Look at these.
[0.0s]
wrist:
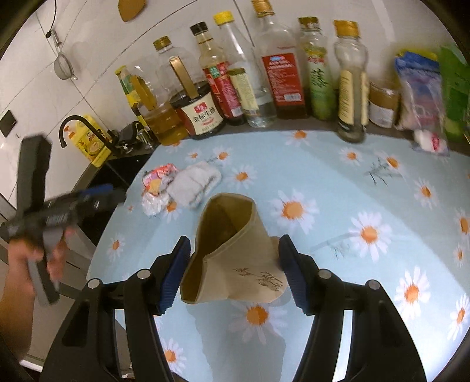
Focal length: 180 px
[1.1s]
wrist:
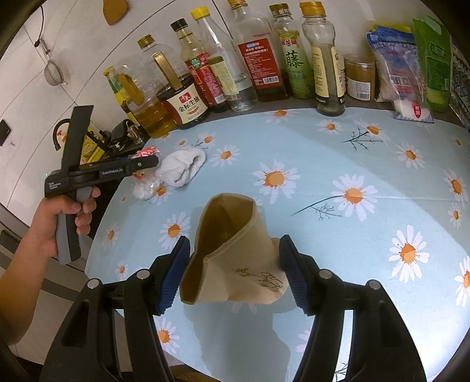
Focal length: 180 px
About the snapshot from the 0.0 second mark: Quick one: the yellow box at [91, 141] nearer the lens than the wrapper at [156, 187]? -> no
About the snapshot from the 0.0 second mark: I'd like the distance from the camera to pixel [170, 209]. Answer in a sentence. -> Pixel [170, 209] is at a depth of 30.5 centimetres.
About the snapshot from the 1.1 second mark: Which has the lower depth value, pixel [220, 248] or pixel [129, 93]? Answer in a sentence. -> Of pixel [129, 93] and pixel [220, 248], the one nearer the lens is pixel [220, 248].
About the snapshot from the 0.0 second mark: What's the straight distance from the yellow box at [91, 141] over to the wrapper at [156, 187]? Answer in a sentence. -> The estimated distance from the wrapper at [156, 187] to the yellow box at [91, 141] is 63.9 centimetres.
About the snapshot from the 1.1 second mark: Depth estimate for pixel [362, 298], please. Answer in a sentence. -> The camera sees pixel [362, 298] at a depth of 5.8 centimetres.
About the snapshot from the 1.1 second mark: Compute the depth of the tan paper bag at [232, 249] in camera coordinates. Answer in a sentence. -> The depth of the tan paper bag at [232, 249] is 9.7 centimetres.
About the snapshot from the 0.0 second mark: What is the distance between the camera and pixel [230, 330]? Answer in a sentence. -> From where the picture was taken, pixel [230, 330] is about 15.9 centimetres away.
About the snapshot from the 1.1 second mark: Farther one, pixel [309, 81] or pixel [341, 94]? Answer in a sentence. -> Seen from the camera, of pixel [309, 81] and pixel [341, 94] the further one is pixel [309, 81].
